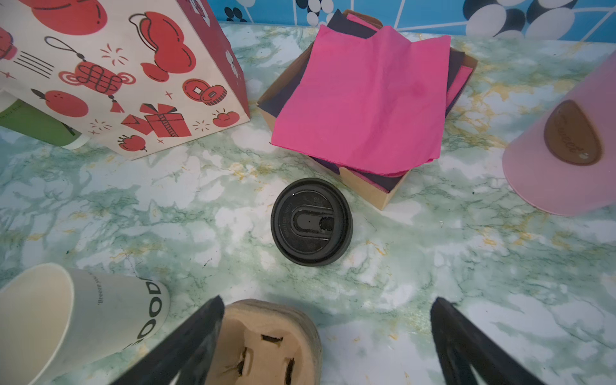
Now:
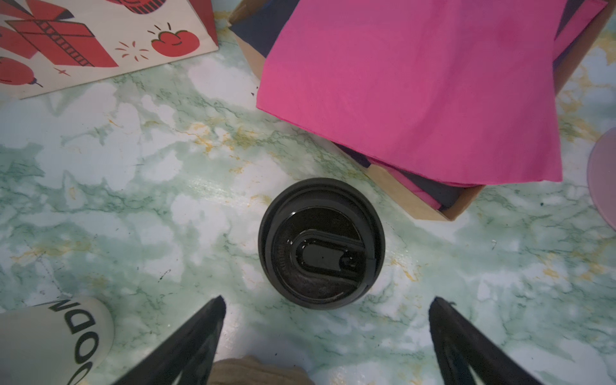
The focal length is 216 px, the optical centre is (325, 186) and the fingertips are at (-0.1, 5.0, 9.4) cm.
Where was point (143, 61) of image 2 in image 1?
[205, 131]
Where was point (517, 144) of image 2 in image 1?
[422, 146]
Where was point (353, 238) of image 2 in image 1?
[327, 207]
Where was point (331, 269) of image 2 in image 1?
[314, 229]
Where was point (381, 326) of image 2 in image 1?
[362, 291]
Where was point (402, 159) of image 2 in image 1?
[358, 163]
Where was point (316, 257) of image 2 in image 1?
[305, 222]
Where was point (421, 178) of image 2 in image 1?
[372, 174]
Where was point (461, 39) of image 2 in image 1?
[387, 96]
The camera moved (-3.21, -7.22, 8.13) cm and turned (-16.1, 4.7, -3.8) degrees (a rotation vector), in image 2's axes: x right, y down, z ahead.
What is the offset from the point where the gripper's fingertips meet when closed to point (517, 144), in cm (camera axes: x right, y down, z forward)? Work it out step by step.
Same point in image 1: (422, 146)
Lens distortion: small
Corrected for the turn = (422, 146) rotated by (16.1, -4.7, 3.8) degrees = (414, 87)
Disparity in x = 414 − 517 = -103 px
Pixels from centre = 414 − 325 = 89 px
Depth = (focal length × move right − pixels from centre × move ahead) ÷ disparity = (216 × (-3.21) − 89 × 8.13) ÷ (-103) = (-693.36 − 723.57) ÷ (-103) = -1416.93 ÷ (-103) = 13.8 cm
Right of the camera ≈ 12.2 cm
Down from the camera ≈ -2.5 cm
Offset = (right, down, depth) − fingertips = (12.2, -2.5, 13.8) − (-0.1, 5.0, 9.4) = (12.3, -7.5, 4.4) cm
Would closing now pinch that exact spot? no
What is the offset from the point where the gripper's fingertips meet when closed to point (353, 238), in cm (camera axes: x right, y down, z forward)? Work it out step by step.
Same point in image 1: (327, 207)
Lens distortion: small
Corrected for the turn = (327, 207) rotated by (16.1, -4.7, 3.8) degrees = (310, 145)
Disparity in y = 145 − 238 = -93 px
Pixels from centre = 145 − 186 = -41 px
Depth = (focal length × move down − pixels from centre × move ahead) ÷ disparity = (216 × (-7.22) − (-41) × 8.13) ÷ (-93) = (-1559.52 − (-333.33)) ÷ (-93) = -1226.19 ÷ (-93) = 13.2 cm
Right of the camera ≈ 1.7 cm
Down from the camera ≈ 3.0 cm
Offset = (right, down, depth) − fingertips = (1.7, 3.0, 13.2) − (-0.1, 5.0, 9.4) = (1.8, -2.0, 3.8) cm
Would closing now pinch that exact spot? no
